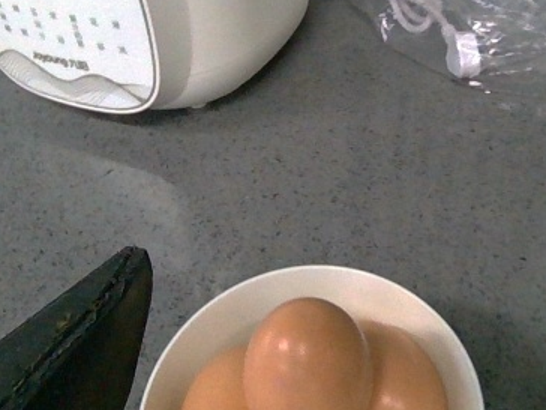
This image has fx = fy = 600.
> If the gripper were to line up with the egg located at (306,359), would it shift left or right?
Pretty sure it's left.
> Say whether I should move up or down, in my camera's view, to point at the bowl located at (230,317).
Go down.
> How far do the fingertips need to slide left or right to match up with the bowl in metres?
I'd say 0.051 m to the left.
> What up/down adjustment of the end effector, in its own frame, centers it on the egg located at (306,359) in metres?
Looks like 0.082 m down.
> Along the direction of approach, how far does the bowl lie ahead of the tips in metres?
The bowl: 0.095 m.
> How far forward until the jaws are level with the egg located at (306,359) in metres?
0.048 m ahead.
